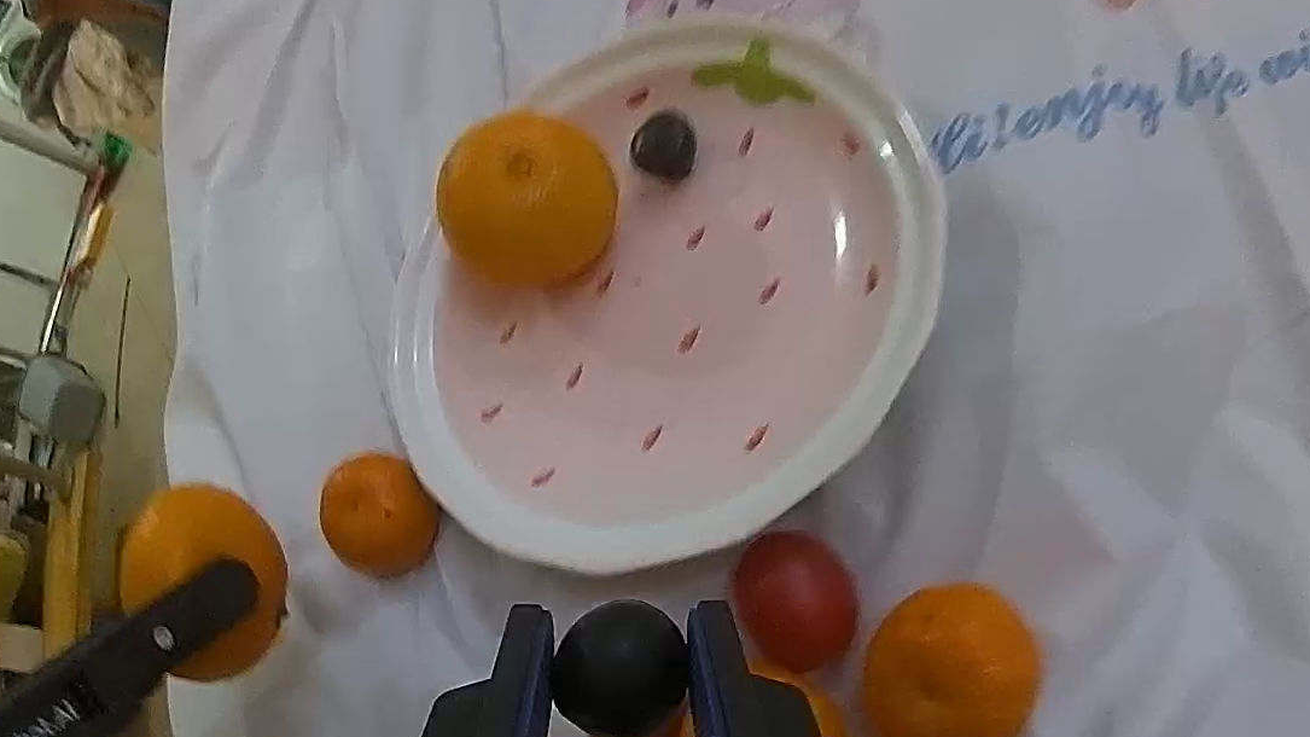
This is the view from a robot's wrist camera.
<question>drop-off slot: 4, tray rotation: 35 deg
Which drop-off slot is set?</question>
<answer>The drop-off slot is set to 4.</answer>
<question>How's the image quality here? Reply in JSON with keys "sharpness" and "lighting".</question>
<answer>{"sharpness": "somewhat soft", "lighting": "dim but usable"}</answer>
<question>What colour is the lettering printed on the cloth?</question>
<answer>Blue</answer>
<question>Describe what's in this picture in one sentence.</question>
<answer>A gripper is over a table covered with a pale cloth, with orange citrus fruits, a round red item and a strawberry-patterned plate holding an orange fruit and a small dark round item.</answer>
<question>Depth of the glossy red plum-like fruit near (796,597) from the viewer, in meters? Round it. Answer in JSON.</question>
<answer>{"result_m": 0.18}</answer>
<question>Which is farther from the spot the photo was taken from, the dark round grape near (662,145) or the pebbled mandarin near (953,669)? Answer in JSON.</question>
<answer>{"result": "dark round grape"}</answer>
